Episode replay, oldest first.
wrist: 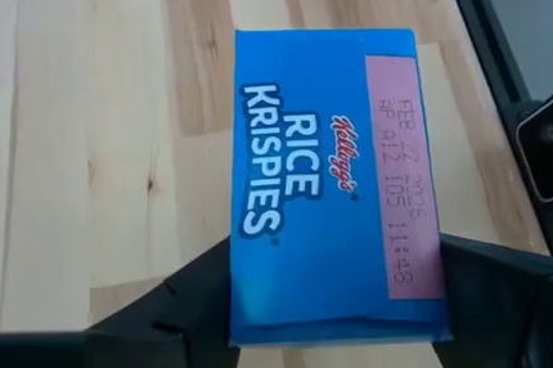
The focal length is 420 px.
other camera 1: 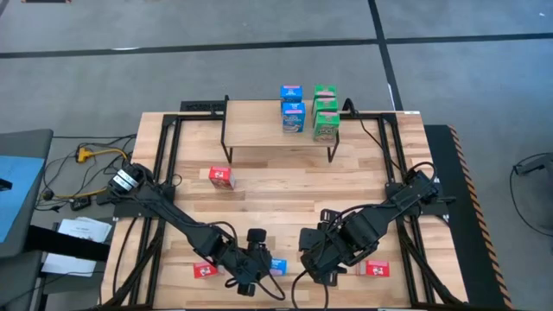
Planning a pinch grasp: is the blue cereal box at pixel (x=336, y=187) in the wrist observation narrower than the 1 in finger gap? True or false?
false
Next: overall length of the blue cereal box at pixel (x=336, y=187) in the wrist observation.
That's around 2.8 in.
